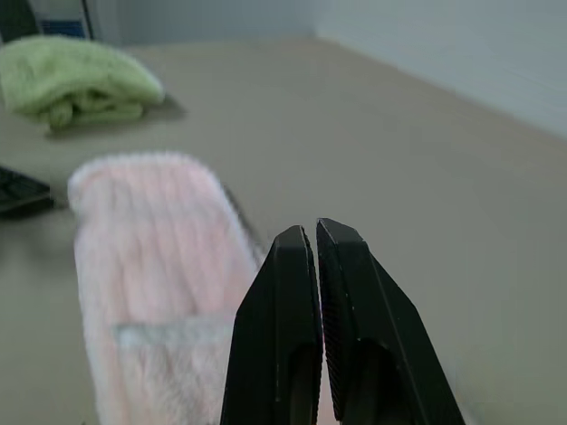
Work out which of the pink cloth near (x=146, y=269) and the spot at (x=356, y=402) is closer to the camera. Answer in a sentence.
Checking the pink cloth near (x=146, y=269) against the spot at (x=356, y=402), the one with less depth is the spot at (x=356, y=402).
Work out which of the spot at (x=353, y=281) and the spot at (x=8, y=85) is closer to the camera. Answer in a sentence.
Checking the spot at (x=353, y=281) against the spot at (x=8, y=85), the one with less depth is the spot at (x=353, y=281).
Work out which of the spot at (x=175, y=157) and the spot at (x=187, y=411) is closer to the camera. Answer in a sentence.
Checking the spot at (x=175, y=157) against the spot at (x=187, y=411), the one with less depth is the spot at (x=187, y=411).
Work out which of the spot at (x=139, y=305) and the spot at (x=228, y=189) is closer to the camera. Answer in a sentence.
Checking the spot at (x=139, y=305) against the spot at (x=228, y=189), the one with less depth is the spot at (x=139, y=305).
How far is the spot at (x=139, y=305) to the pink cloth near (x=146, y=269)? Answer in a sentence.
The Euclidean distance from the spot at (x=139, y=305) to the pink cloth near (x=146, y=269) measures 2.9 centimeters.
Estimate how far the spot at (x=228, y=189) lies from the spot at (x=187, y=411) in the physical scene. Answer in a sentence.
Measured in 3D, the distance from the spot at (x=187, y=411) to the spot at (x=228, y=189) is 19.2 centimeters.
